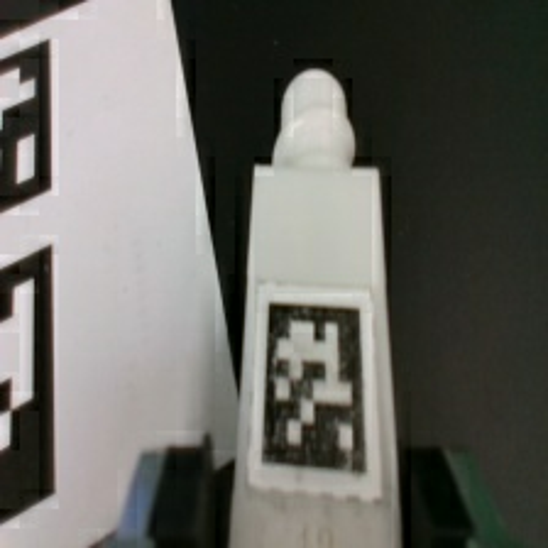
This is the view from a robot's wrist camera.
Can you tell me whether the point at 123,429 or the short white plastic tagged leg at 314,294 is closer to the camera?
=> the short white plastic tagged leg at 314,294
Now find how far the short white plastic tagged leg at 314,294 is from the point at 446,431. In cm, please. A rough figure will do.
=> approximately 5 cm
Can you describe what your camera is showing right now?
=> A white piece with a rounded knob at its tip and a black-and-white tag on its face points away from the camera over a dark surface, with a white sheet of larger printed tags on the left and blurry gripper fingers at the bottom.
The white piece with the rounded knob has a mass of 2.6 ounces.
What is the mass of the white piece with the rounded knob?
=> Its mass is 2.6 ounces.
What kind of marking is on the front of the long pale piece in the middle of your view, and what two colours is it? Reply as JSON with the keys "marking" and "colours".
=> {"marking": "square-grid fiducial tag", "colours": ["black", "white"]}
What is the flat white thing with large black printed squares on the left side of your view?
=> A sheet of printed fiducial markers
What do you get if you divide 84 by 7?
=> Dividing 84 by 7 gives 12.
